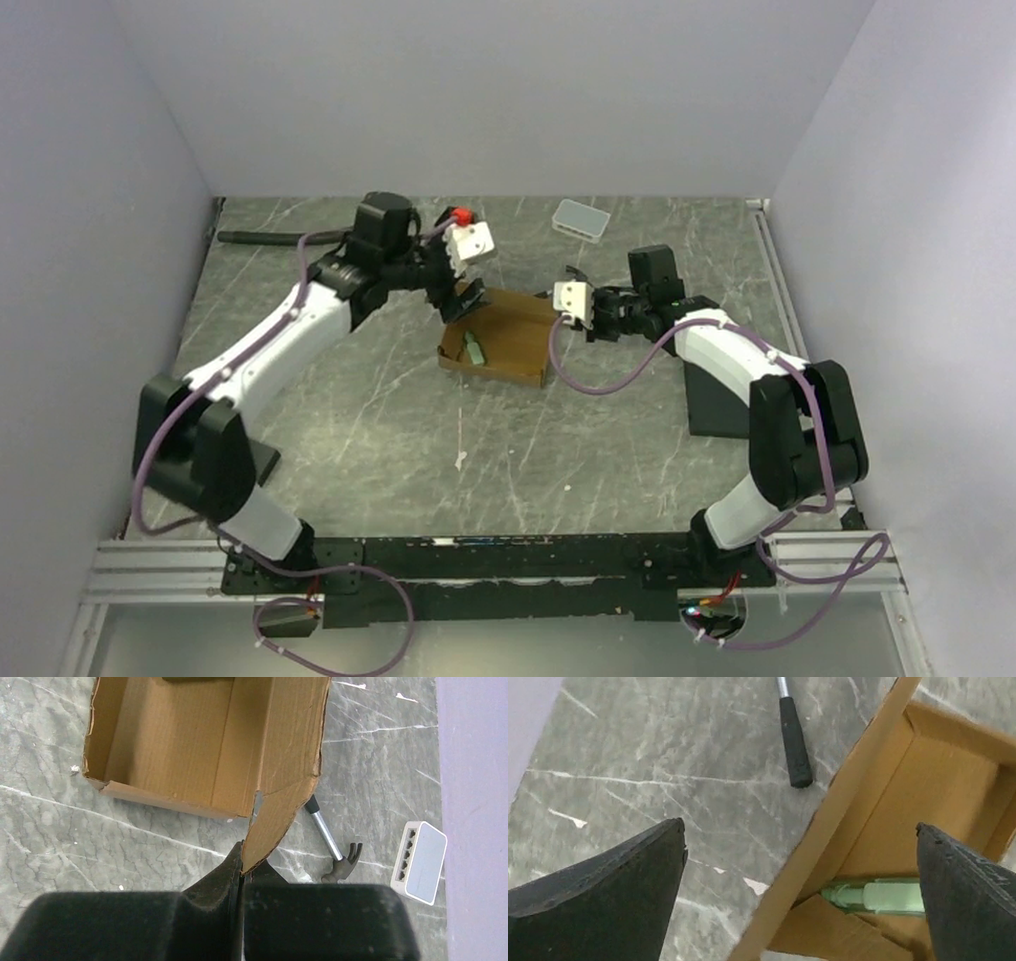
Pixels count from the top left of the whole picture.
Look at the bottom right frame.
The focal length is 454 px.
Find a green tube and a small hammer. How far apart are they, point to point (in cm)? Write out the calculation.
Green tube: at (878, 898), depth ≈ 32.1 cm
Small hammer: at (785, 711), depth ≈ 39.0 cm
Gap across the image ≈ 16.0 cm
Depth gap = 39.0 - 32.1 = 6.9 cm
Total distance = sqrt(gap across the image^2 + depth gap^2) = sqrt(16.0^2 + 6.9^2) = 17.4 cm
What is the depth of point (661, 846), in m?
0.12
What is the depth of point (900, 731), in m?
0.36
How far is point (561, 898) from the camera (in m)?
0.08
